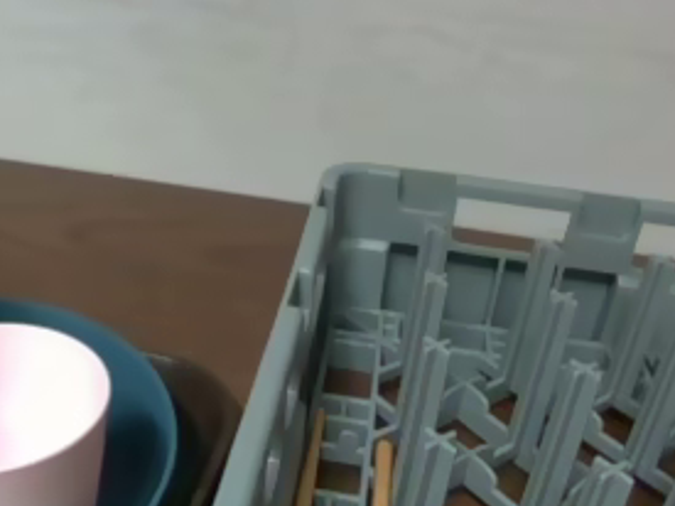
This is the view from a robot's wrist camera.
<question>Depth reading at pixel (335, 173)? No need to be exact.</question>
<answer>16 inches</answer>
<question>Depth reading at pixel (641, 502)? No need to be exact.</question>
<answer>14 inches</answer>
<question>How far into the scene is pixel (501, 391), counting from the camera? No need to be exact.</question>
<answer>16 inches</answer>
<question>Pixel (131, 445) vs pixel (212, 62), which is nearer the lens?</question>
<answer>pixel (131, 445)</answer>
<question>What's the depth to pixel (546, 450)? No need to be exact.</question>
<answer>13 inches</answer>
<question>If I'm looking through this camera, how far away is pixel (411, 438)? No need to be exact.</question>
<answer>12 inches</answer>
